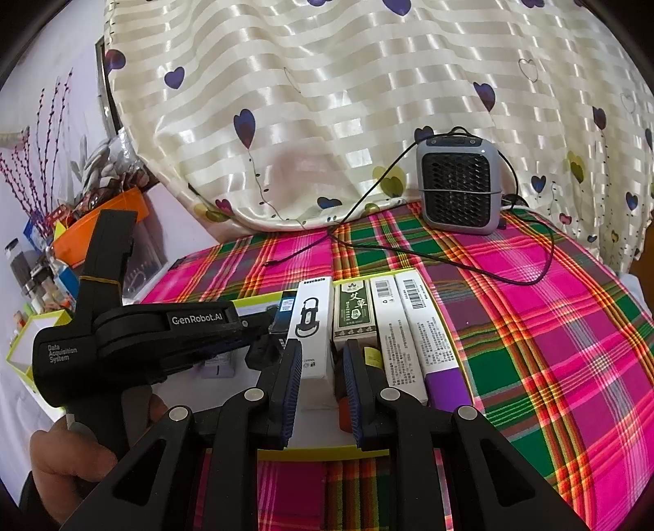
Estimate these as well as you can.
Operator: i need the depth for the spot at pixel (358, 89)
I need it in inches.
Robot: About 13.0 in.
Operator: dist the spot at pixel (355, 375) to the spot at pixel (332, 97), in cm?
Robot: 43.2 cm
